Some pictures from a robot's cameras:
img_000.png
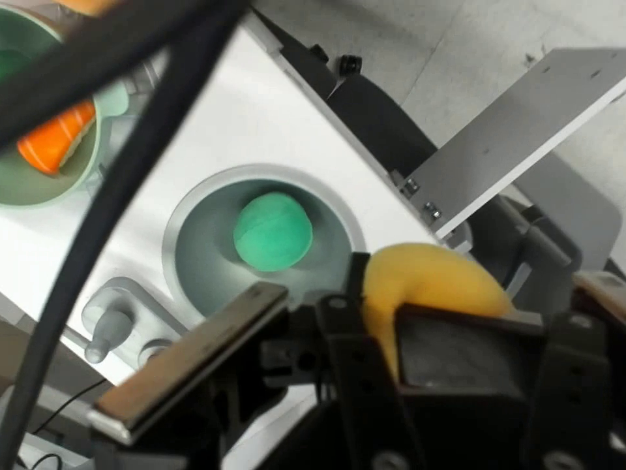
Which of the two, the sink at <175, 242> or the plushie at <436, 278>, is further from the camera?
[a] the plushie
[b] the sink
[b]
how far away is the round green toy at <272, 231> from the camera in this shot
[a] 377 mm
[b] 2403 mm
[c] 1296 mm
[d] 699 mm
[a]
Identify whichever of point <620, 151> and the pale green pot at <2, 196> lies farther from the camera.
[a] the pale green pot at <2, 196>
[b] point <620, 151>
[b]
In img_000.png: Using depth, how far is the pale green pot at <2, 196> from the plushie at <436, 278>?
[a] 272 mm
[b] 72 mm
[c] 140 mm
[a]
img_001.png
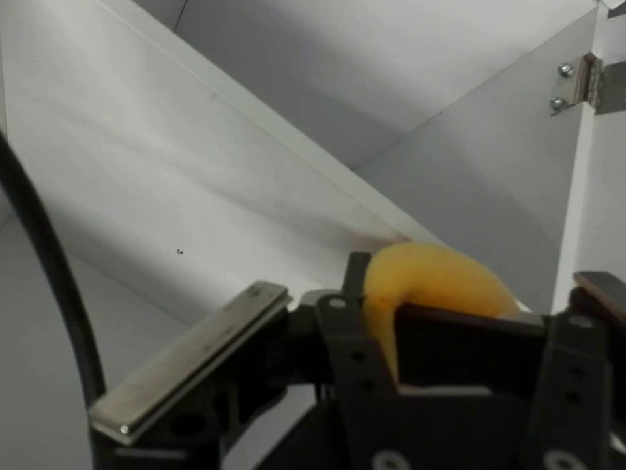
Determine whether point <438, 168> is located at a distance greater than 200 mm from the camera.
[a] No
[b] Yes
[b]
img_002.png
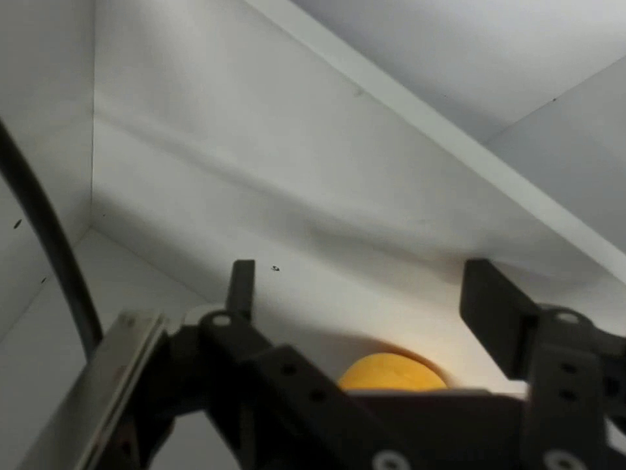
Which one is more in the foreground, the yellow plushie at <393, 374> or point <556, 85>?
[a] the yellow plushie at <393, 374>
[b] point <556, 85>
[a]
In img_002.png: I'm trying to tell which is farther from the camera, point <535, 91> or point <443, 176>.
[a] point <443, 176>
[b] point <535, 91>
[b]
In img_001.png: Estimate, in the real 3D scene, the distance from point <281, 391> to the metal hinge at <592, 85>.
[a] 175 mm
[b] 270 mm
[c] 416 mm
[b]
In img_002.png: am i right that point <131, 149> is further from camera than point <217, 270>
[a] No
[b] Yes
[a]
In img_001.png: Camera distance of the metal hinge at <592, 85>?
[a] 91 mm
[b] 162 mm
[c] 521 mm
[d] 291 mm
[d]
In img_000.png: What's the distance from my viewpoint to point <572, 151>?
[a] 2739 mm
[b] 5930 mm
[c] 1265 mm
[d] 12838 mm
[c]
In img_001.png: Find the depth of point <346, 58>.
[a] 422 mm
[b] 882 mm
[a]
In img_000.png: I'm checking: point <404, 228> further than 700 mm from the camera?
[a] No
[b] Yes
[a]
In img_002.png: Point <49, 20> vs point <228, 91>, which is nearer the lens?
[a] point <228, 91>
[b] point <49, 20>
[b]
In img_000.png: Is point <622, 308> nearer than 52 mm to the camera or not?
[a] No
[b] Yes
[a]
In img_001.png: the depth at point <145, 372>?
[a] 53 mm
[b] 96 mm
[b]
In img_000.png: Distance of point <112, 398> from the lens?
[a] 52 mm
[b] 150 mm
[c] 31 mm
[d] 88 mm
[d]
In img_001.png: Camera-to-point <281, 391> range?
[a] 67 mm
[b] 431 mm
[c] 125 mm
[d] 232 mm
[c]
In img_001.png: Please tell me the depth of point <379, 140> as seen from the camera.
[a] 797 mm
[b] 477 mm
[b]
